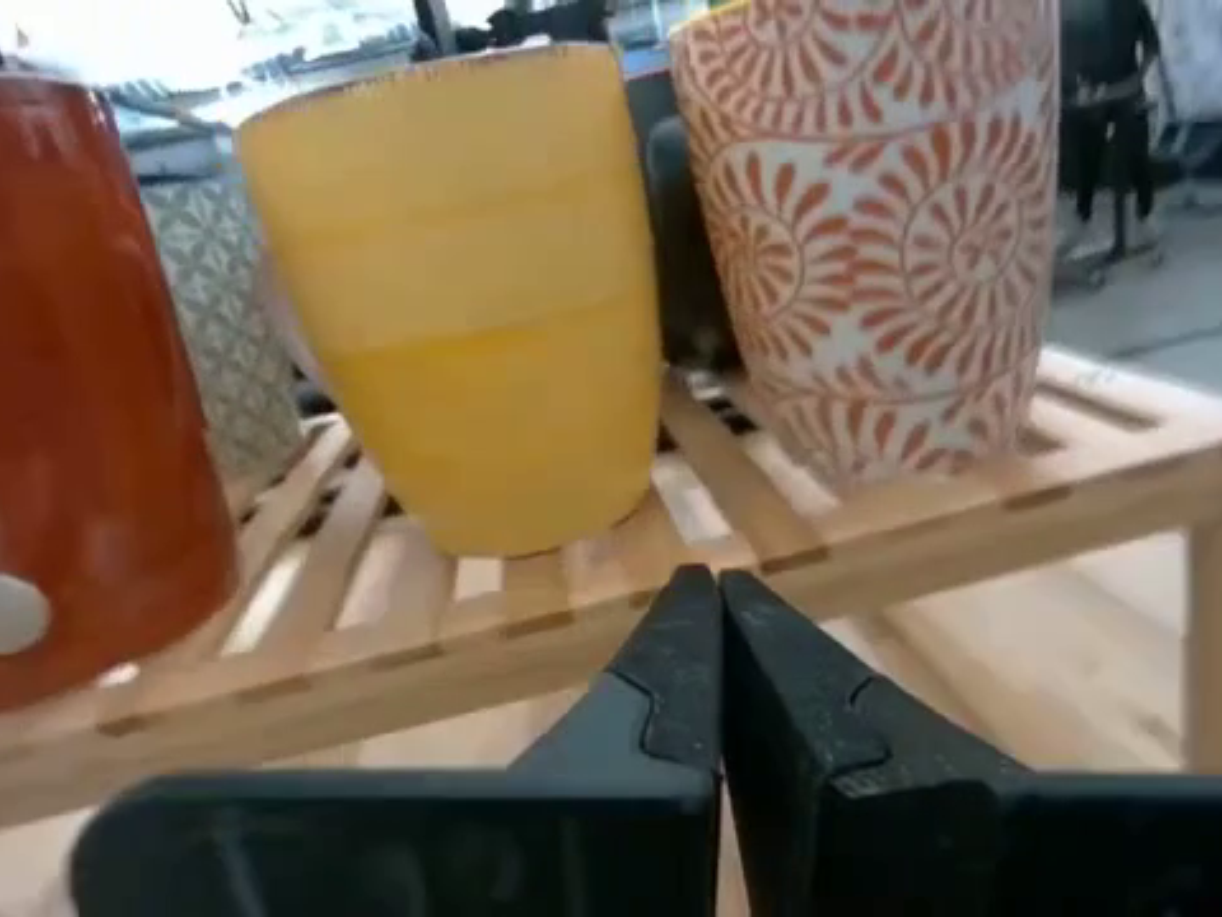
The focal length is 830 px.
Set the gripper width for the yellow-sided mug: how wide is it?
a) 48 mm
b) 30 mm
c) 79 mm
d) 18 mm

c

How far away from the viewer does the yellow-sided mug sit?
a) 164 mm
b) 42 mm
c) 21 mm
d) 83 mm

a

